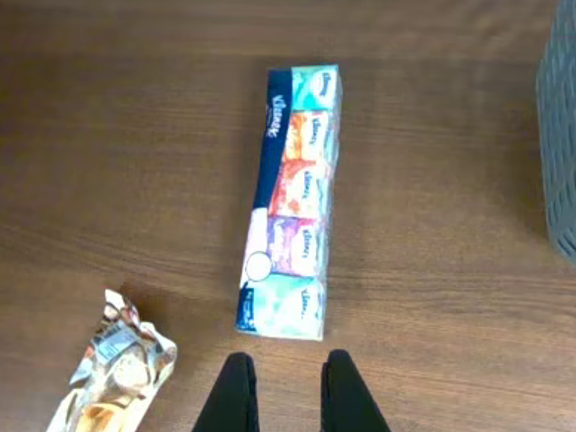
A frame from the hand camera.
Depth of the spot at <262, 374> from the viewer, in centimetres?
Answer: 47.0
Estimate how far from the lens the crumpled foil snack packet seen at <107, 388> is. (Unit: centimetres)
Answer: 45.4
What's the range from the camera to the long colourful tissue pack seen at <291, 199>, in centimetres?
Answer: 45.1
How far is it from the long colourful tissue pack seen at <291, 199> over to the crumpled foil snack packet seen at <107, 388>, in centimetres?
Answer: 24.3
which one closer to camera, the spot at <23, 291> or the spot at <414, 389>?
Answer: spot at <414, 389>
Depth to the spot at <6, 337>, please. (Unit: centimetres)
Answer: 54.1
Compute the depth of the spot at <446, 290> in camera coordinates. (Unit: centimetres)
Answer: 45.6
